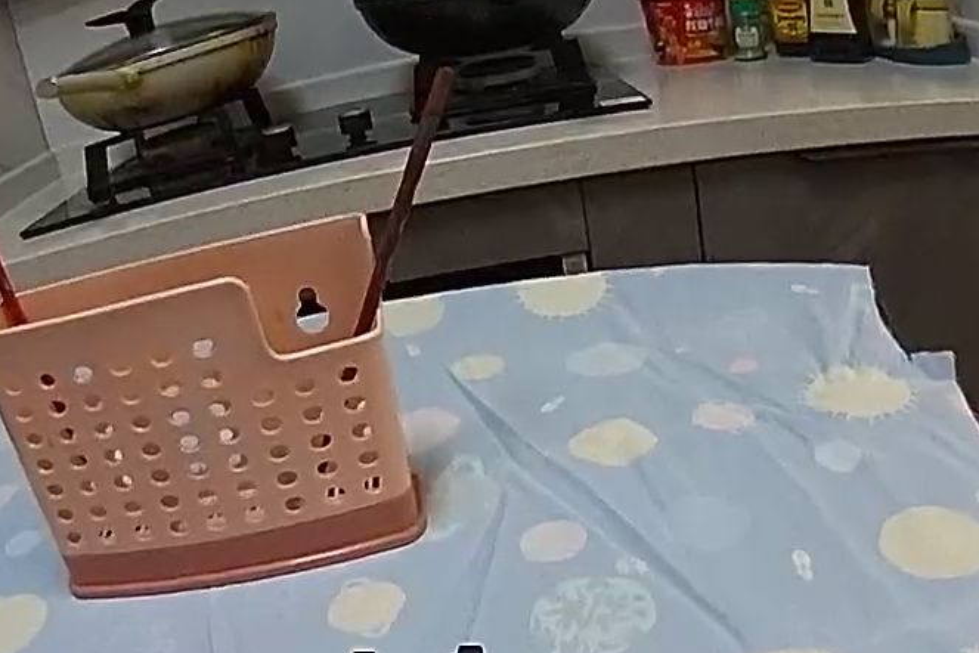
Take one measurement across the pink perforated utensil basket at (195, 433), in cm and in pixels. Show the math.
Physical span ≈ 15.7 cm
Opposite edges: (162, 259), (233, 581)
Apparent span = √((233 - 162)² + (581 - 259)²) = 330 px
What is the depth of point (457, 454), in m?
0.489
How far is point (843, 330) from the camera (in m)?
0.532
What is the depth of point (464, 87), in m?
1.101
